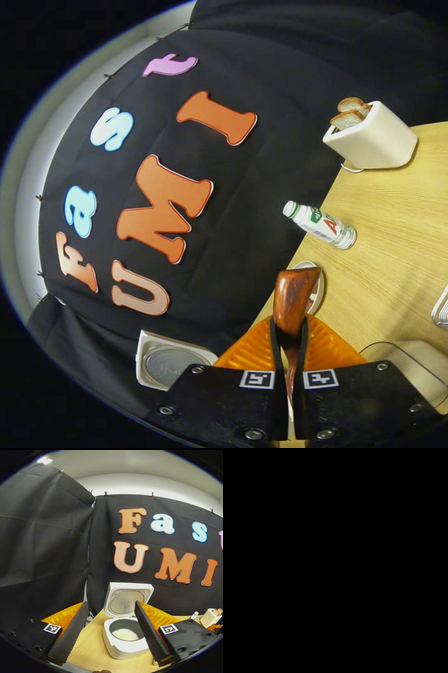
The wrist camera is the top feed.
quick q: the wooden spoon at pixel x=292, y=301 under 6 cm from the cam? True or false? false
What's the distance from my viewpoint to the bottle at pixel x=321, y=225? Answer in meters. about 0.378 m
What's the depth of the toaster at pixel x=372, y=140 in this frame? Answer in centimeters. about 27.5 cm
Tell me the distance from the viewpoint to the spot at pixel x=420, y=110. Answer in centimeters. about 35.3 cm
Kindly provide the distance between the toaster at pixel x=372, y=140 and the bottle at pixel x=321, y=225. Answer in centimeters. about 23.6 cm
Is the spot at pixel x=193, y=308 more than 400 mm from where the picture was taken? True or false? true
